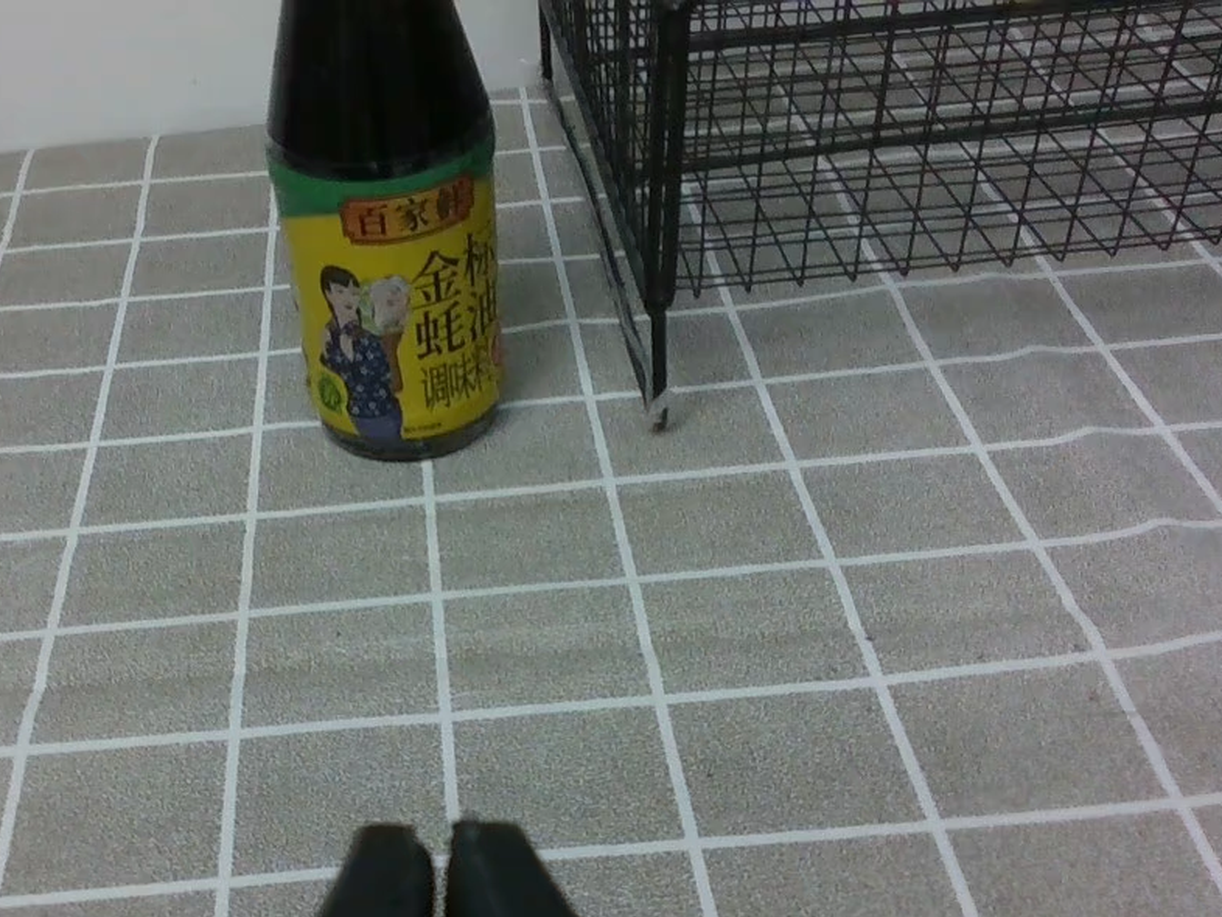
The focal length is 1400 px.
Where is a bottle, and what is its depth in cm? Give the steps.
Pixel: (381, 126)
Endpoints: (283, 233), (494, 225)
Apparent span = √((494 − 283)² + (233 − 225)²) = 211 px
Physical span ≈ 5.4 cm
Distance from the camera = focal length × physical span ÷ apparent span = 1400 × 5.4 ÷ 211 = 35.8 cm
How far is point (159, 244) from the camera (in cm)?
49.2
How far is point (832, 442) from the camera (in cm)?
38.0
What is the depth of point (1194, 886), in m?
0.272
